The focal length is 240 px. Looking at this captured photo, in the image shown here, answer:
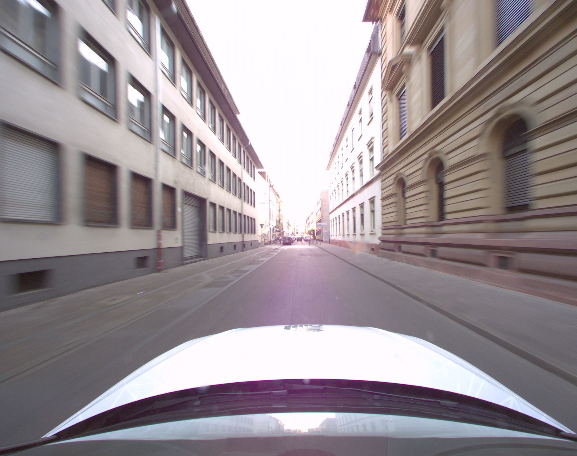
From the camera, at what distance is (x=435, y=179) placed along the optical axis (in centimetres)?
989

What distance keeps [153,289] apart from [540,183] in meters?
10.5

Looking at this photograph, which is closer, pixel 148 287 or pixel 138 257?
pixel 148 287

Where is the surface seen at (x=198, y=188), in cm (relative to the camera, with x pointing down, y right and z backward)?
(-231, -530, -1441)

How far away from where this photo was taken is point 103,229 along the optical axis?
298 inches

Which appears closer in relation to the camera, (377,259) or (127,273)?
(127,273)

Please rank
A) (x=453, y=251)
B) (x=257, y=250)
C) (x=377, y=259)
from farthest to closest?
1. (x=257, y=250)
2. (x=377, y=259)
3. (x=453, y=251)

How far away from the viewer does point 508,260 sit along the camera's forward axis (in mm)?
5814

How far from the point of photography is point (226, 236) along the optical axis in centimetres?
1951

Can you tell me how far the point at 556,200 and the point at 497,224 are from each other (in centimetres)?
190

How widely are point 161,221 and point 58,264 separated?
4.52 meters

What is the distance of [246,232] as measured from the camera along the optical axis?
1051 inches

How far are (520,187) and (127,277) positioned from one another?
12324 millimetres

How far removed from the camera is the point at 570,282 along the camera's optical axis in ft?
14.1

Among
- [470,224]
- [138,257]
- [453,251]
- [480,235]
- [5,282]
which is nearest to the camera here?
[5,282]

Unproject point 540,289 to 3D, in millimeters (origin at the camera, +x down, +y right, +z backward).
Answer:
(1305, 5440, -4785)

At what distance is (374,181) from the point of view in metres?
17.4

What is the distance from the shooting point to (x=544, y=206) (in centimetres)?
497

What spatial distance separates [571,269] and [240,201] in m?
22.6

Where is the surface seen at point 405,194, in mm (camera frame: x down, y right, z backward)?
(-1645, 5967, -11735)

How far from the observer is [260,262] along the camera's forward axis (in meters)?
15.5

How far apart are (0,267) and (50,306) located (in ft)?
3.81

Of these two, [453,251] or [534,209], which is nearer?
[534,209]
